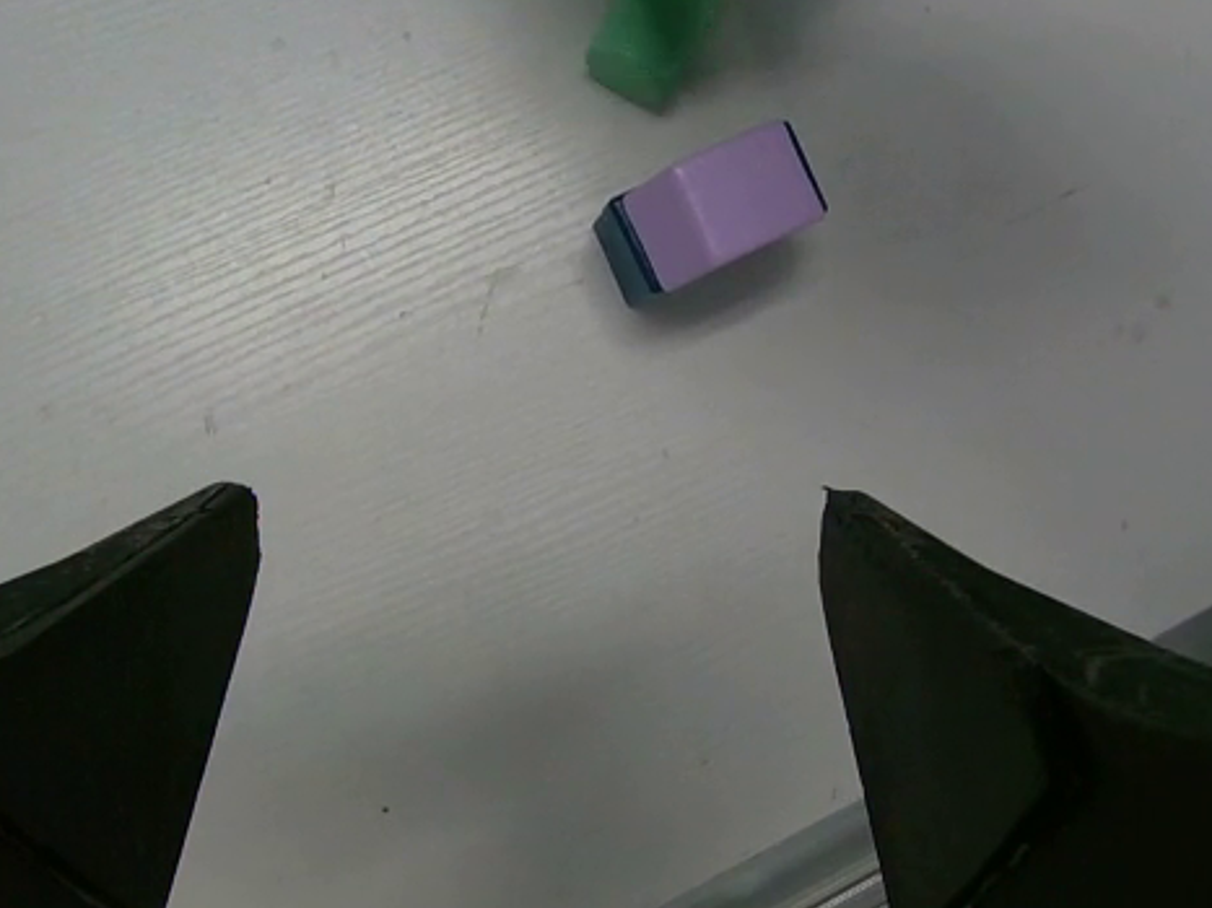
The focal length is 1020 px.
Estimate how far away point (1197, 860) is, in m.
0.059
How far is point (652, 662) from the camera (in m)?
0.331
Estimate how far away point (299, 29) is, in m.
0.322
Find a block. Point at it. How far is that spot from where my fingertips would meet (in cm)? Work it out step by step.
Where the fingertips would meet: pixel (532, 511), depth ~ 14.9 cm
Block: pixel (740, 193), depth ~ 26.9 cm
Ahead = object depth - fingertip depth = 26.9 - 14.9 = 12.0 cm
Right of the fingertips ~ 5.1 cm
Down from the fingertips ~ -7.0 cm
Total distance = sqrt(ahead**2 + right**2 + down**2) = sqrt(12.0**2 + 5.1**2 + (-7.0)**2) = 14.8 cm
